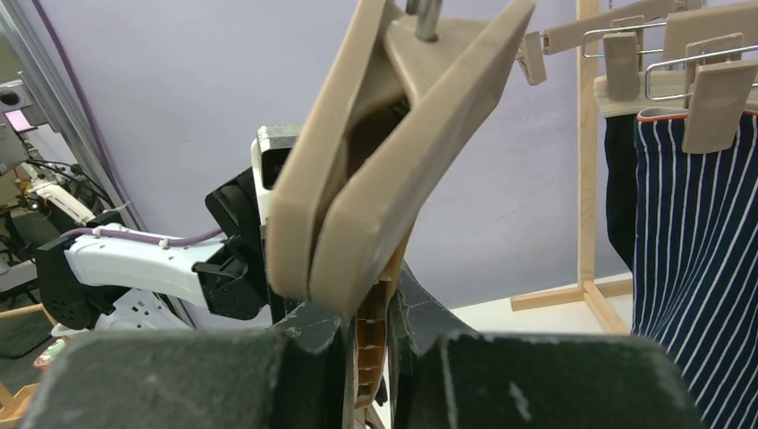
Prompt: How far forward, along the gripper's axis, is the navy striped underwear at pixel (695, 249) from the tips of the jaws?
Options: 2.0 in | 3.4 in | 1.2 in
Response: 2.0 in

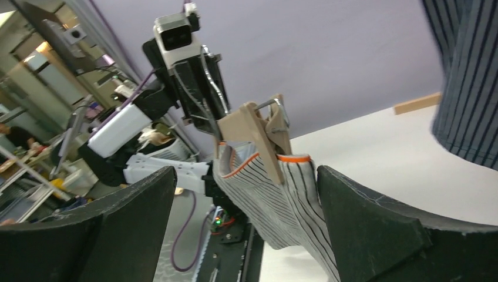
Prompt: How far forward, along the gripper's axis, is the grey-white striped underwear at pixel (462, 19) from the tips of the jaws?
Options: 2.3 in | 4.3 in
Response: 4.3 in

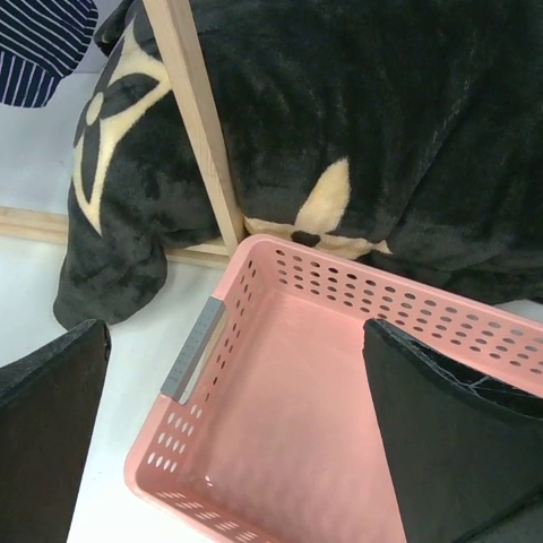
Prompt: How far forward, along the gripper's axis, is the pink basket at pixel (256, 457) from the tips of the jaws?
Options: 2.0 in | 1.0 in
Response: 2.0 in

